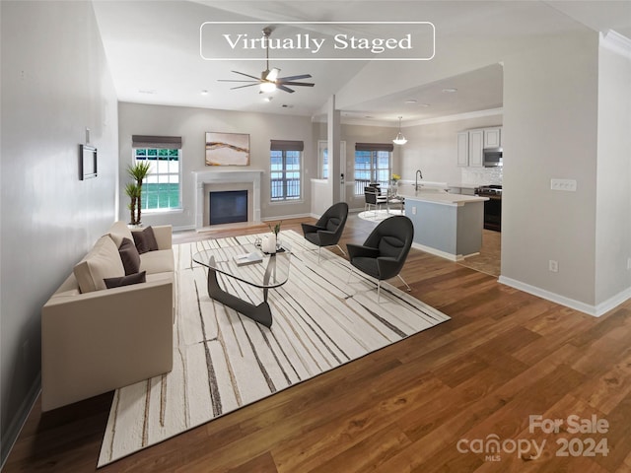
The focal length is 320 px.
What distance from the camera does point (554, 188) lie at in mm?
3408

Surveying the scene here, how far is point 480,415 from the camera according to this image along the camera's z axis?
193cm

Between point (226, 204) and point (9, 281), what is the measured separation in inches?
248

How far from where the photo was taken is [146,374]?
2.21 m

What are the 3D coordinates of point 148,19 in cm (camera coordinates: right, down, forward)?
(-203, -264, 393)

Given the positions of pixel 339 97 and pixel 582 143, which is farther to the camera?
pixel 339 97

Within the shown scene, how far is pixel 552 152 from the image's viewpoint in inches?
133

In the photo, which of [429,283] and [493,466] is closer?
[493,466]

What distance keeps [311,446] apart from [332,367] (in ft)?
2.31

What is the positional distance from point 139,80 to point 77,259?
407 centimetres

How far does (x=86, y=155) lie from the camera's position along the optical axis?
128 inches

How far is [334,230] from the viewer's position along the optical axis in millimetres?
5098

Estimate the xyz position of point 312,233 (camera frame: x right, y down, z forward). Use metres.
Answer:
(-0.05, -0.05, 5.11)

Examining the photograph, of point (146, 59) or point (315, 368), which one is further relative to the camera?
point (146, 59)

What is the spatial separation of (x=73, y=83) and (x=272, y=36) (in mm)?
2802

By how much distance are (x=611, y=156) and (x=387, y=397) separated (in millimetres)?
3309

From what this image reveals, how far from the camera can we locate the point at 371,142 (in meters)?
10.2

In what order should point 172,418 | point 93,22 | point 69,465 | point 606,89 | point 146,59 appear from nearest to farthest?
point 69,465
point 172,418
point 606,89
point 93,22
point 146,59

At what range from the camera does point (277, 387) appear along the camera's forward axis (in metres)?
2.18

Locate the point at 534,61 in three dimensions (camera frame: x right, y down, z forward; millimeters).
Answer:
(2335, -1863, 3451)

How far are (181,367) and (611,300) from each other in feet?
13.8

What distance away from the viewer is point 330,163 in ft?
23.7

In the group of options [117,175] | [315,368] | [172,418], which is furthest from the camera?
[117,175]
